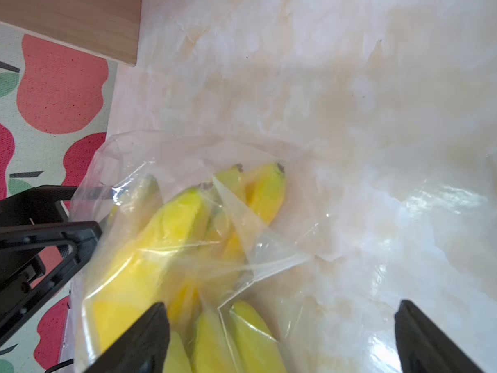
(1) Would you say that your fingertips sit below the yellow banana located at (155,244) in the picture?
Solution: yes
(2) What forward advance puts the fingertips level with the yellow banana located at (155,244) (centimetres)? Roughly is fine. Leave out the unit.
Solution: 7
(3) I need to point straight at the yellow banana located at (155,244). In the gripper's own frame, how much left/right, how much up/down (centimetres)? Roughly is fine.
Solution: left by 8, down by 3
